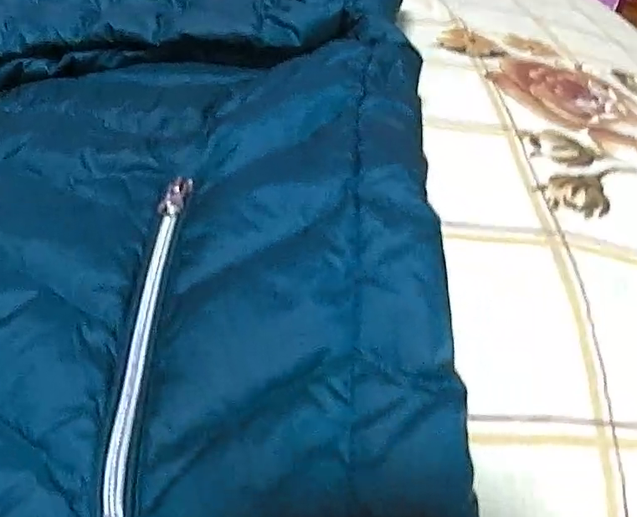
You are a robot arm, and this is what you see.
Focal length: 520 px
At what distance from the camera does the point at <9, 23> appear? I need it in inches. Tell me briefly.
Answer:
The depth of the point at <9, 23> is 11.9in.
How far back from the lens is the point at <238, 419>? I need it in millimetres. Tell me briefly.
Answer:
The distance between the lens and the point at <238, 419> is 136mm.
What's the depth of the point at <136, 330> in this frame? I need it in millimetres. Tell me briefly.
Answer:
The estimated depth of the point at <136, 330> from the camera is 163mm.
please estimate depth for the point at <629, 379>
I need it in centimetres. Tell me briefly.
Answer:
Seen from the camera, the point at <629, 379> lies at a depth of 17.5cm.
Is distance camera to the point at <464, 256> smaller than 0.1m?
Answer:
No.
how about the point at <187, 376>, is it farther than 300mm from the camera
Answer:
No.
